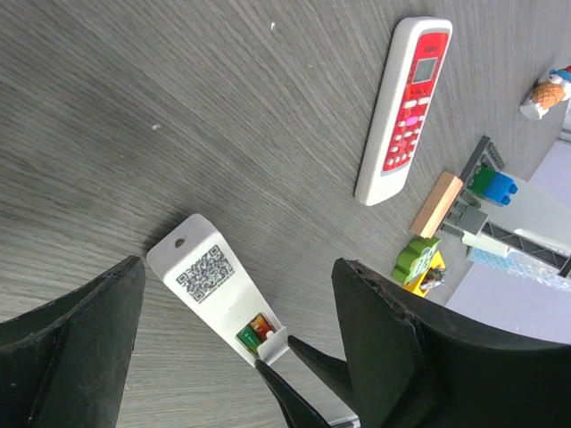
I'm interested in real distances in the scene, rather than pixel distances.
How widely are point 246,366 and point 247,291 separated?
0.399ft

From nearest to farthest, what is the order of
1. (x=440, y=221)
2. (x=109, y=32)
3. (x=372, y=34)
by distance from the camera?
1. (x=109, y=32)
2. (x=372, y=34)
3. (x=440, y=221)

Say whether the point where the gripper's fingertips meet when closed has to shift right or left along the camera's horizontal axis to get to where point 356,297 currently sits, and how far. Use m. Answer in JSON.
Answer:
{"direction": "right", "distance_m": 0.038}

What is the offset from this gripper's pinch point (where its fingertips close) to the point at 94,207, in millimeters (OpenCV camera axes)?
(-63, -21, 4)

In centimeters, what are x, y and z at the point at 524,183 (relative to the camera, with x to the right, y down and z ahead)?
(35.8, -4.6, 60.9)

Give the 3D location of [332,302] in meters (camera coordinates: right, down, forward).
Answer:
(0.045, 0.087, 0.384)

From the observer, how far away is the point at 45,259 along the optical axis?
0.146m

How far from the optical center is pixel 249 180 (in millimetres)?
214

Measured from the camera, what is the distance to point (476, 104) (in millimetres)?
420

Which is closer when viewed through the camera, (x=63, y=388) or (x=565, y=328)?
(x=63, y=388)

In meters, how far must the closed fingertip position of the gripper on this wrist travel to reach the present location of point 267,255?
0.113

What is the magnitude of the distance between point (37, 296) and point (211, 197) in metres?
0.091

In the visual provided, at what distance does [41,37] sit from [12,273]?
0.087 metres

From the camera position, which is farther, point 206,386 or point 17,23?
point 206,386

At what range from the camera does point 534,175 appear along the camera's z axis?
35.40 inches

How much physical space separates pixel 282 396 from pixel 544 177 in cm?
88.4

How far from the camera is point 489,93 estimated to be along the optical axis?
1.414 feet

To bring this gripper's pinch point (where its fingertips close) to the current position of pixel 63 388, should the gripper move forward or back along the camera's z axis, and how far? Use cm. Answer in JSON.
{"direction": "back", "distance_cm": 7.4}

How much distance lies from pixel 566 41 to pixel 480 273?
48.5cm

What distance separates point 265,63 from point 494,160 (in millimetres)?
445

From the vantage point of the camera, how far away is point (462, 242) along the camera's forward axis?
0.667 m

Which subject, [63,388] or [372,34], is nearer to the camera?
[63,388]

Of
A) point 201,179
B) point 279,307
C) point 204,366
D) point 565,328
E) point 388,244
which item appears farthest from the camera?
point 565,328

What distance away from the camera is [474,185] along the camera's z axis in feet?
1.636

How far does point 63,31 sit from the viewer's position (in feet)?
0.384

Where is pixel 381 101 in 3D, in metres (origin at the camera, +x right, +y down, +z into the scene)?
(0.064, -0.077, 0.268)

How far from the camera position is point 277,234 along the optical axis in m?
0.259
